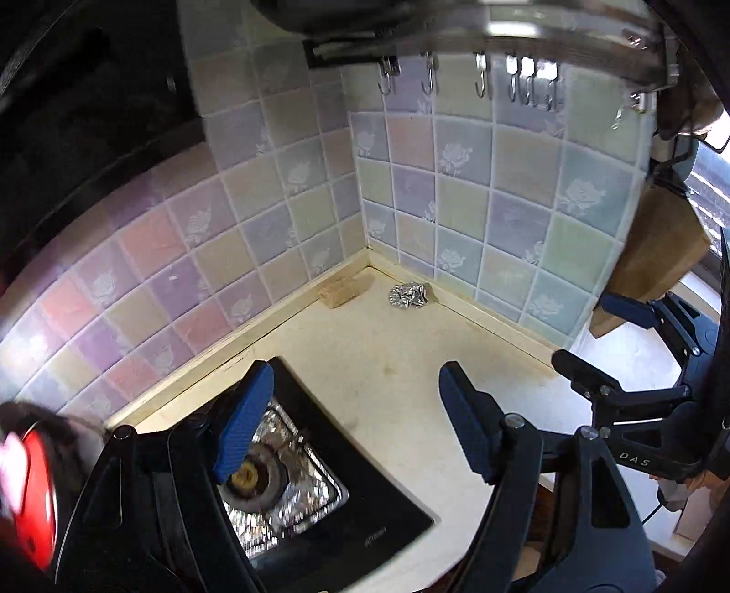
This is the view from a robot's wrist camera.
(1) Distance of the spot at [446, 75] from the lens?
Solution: 29.1 cm from the camera.
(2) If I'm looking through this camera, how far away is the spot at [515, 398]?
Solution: It's about 39.7 cm away.
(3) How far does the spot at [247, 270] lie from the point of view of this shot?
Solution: Maybe 49.3 cm.
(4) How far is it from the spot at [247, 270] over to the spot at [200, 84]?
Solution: My estimate is 33.9 cm.
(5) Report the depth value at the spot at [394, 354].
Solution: Roughly 49.9 cm.
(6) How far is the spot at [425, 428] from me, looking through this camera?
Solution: I'd estimate 39.4 cm.
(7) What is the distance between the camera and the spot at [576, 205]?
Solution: About 26.9 cm.
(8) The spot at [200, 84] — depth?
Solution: Estimated at 27.7 cm.
